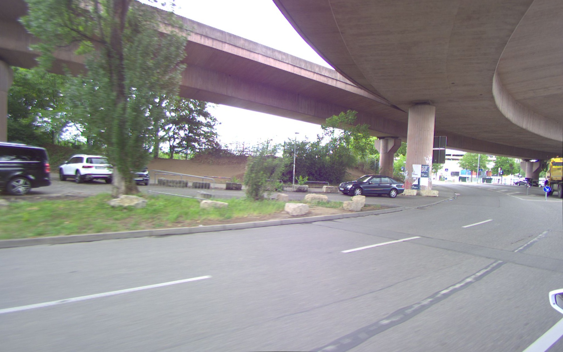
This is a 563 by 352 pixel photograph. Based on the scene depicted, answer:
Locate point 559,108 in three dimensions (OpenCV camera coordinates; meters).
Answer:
(27.29, -6.66, 28.62)

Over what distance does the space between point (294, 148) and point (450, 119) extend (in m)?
17.4

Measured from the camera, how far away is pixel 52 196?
10850 millimetres

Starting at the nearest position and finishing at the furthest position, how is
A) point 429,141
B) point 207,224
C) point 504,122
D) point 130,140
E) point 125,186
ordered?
point 207,224 → point 130,140 → point 125,186 → point 429,141 → point 504,122

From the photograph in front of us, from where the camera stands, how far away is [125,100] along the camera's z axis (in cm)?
1107

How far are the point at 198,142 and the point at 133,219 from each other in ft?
73.1

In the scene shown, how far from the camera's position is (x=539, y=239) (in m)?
7.44

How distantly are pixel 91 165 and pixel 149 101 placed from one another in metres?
9.75

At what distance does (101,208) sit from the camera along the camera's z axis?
28.5ft

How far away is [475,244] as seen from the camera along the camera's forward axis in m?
6.78

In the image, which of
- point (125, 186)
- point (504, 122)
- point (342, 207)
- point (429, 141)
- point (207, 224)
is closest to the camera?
point (207, 224)

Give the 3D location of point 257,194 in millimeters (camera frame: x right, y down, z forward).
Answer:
(-1156, 700, 12688)

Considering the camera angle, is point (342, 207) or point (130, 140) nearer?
point (130, 140)

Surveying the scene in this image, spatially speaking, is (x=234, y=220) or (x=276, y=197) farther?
(x=276, y=197)

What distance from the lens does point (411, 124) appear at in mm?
23734

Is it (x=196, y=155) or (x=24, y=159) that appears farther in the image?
(x=196, y=155)

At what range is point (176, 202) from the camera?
34.8ft

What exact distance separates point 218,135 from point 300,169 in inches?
394

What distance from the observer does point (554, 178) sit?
2534cm

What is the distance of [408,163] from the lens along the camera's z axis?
23.9 m

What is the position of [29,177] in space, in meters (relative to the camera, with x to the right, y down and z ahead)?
(-9.95, -0.01, 11.32)

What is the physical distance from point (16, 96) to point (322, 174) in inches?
1234

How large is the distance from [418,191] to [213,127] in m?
20.4
